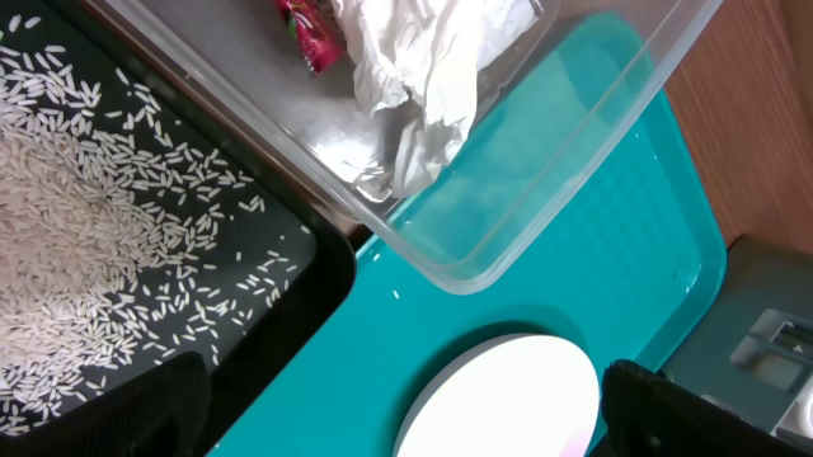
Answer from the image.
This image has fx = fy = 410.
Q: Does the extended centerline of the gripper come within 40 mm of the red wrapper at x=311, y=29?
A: no
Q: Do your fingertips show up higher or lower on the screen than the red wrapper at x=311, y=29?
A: lower
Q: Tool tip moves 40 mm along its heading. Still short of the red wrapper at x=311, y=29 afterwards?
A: yes
